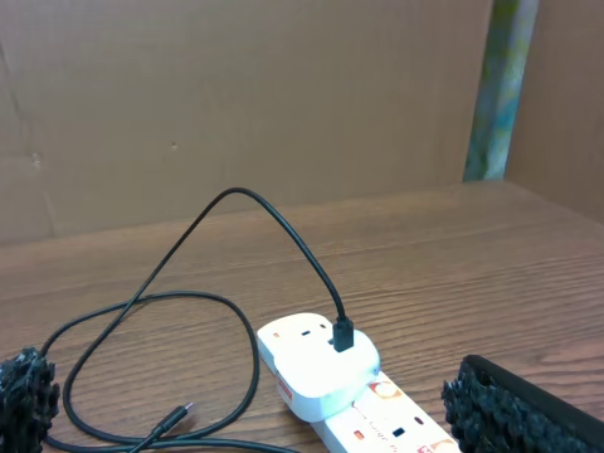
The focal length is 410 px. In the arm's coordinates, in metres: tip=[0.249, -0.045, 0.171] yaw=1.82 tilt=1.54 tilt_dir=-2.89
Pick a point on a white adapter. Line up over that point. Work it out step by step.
White adapter: pixel (322, 375)
Spot straight below the gripper: below the image
Gap right in the image ≈ 0.032 m
Gap up in the image ≈ 0.120 m
Image right, in the arm's axes = (cos(yaw), sin(yaw)) = (cos(1.82), sin(1.82)) = (-0.247, 0.969)
Image up, in the arm's axes = (-sin(yaw), cos(yaw)) = (-0.969, -0.247)
Move = gap right × image right + gap up × image up = 0.032 × (-0.247, 0.969) + 0.120 × (-0.969, -0.247) = (-0.124, 0.001) m
Goal = tip + move = (0.249, -0.045) + (-0.124, 0.001) = (0.125, -0.044) m
Distance to move = √((-0.124)² + 0.001²) = 0.124 m
Lined up already (within 0.02 m)? 0.124 ≥ 0.02, so no
